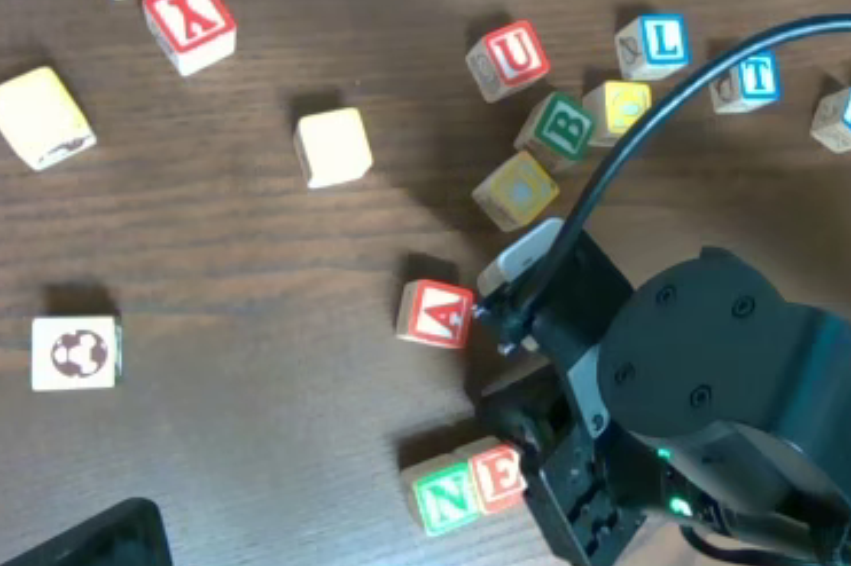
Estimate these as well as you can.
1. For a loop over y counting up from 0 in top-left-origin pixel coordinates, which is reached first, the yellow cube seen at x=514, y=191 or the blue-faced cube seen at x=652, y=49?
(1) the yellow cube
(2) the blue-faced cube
2
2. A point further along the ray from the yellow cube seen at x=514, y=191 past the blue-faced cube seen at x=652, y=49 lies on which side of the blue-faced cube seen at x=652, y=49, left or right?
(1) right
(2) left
1
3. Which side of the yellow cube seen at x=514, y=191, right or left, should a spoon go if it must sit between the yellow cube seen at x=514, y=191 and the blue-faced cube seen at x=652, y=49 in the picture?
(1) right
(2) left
1
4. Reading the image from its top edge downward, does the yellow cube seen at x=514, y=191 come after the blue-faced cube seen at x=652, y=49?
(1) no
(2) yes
2
